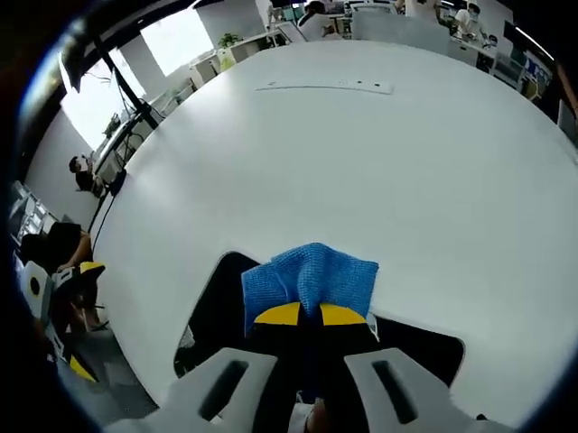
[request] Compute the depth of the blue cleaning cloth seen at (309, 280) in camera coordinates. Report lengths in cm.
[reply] 11 centimetres
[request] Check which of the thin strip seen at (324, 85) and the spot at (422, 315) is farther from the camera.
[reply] the thin strip seen at (324, 85)
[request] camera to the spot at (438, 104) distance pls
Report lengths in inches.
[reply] 9 inches
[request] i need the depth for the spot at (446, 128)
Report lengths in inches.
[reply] 7 inches
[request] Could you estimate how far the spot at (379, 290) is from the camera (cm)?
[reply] 13 centimetres
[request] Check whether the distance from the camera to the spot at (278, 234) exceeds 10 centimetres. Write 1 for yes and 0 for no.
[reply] 1
